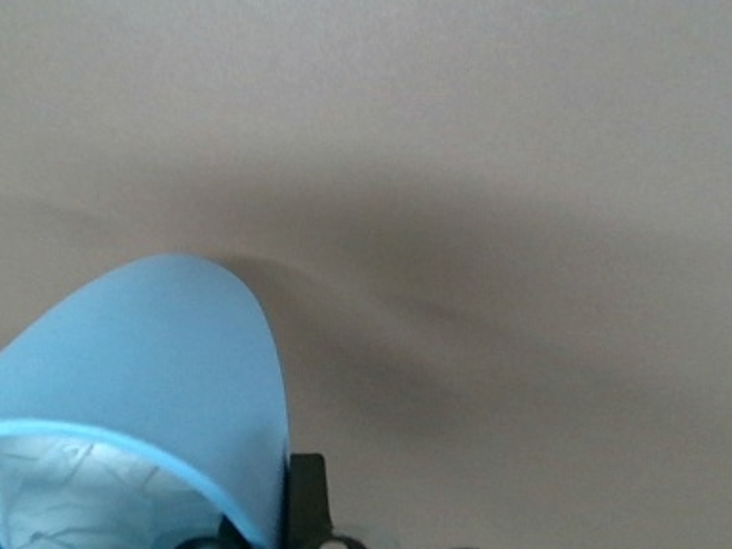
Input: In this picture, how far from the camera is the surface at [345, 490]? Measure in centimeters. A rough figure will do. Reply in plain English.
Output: 30 centimetres or so.
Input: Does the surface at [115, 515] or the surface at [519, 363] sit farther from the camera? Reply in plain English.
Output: It would be the surface at [519, 363].
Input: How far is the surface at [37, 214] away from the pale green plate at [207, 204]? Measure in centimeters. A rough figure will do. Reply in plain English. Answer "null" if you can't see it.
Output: null
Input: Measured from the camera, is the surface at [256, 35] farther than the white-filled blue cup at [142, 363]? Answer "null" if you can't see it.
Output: Yes.
